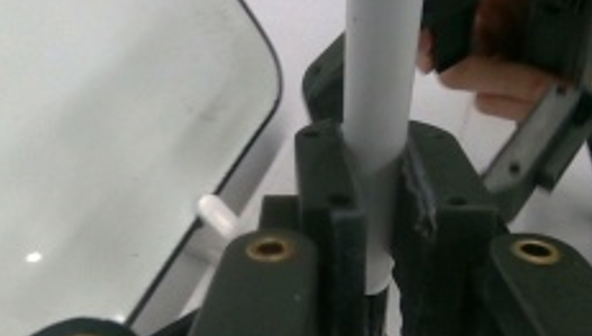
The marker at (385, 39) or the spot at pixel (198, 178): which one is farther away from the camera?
The spot at pixel (198, 178)

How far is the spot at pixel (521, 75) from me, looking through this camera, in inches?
8.6in

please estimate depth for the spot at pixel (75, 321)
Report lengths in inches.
2.7in

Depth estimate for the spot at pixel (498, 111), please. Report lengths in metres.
0.237m

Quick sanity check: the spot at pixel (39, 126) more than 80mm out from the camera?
Yep

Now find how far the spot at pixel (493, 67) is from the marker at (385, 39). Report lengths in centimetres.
14.6cm

